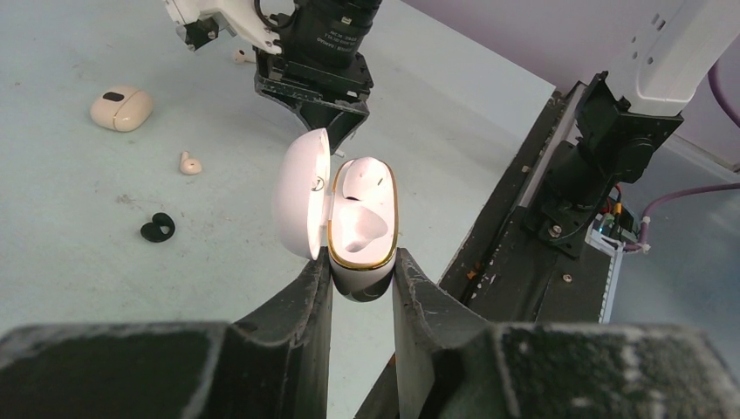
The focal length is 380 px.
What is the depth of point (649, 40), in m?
0.31
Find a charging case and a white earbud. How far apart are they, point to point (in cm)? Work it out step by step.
Charging case: pixel (311, 209), depth ≈ 11.2 cm
White earbud: pixel (366, 175), depth ≈ 13.2 cm
Difference in the image plane ≈ 2.0 cm
Depth difference = 13.2 - 11.2 = 2.0 cm
Total distance = √(difference in the image plane² + depth difference²) = √(2.0² + 2.0²) = 2.8 cm
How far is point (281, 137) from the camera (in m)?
0.42
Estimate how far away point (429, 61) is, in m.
0.60
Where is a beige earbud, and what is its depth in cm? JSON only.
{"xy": [191, 168], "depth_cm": 35.7}
